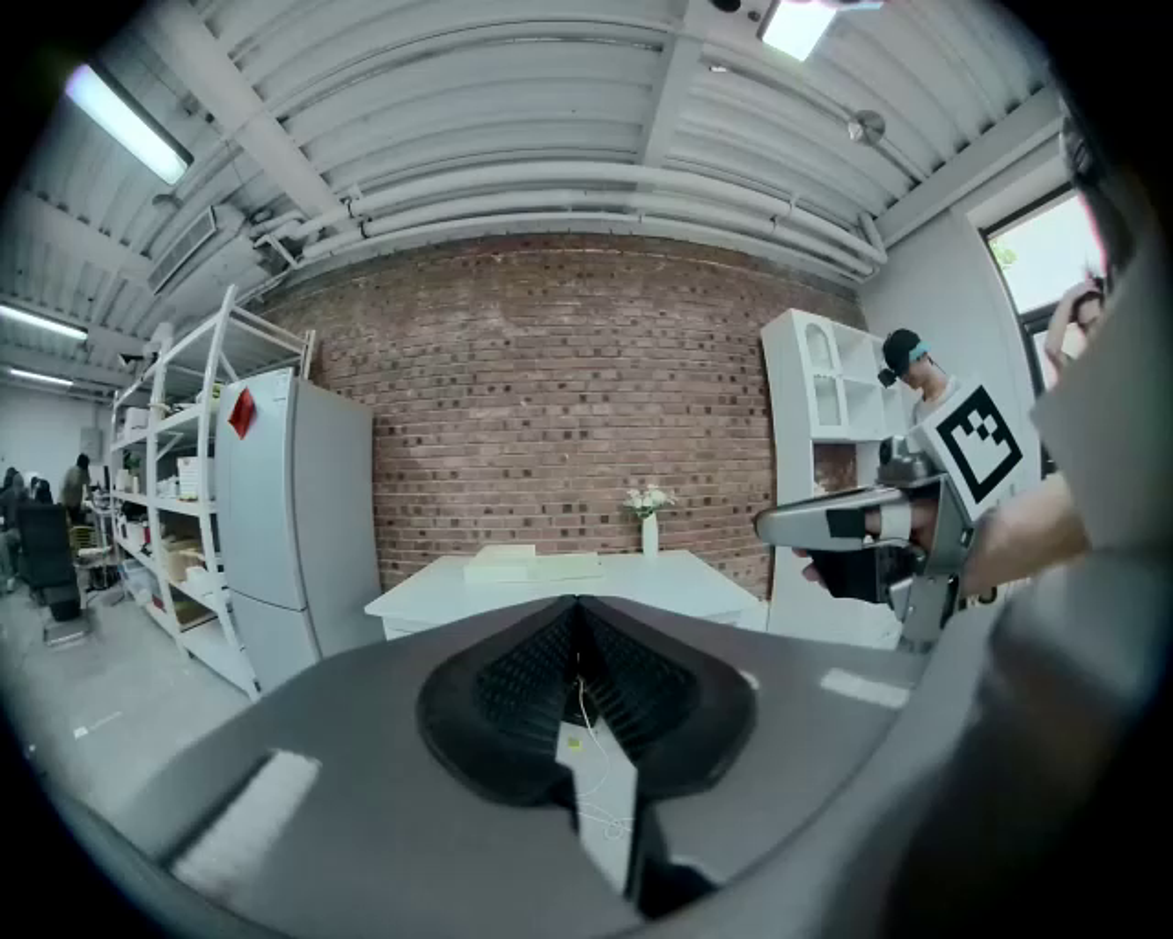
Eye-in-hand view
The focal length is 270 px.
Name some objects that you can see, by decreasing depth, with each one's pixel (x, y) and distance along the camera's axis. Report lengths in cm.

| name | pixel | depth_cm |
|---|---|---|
| white vase | [649, 527] | 126.3 |
| white flower bouquet | [646, 503] | 120.5 |

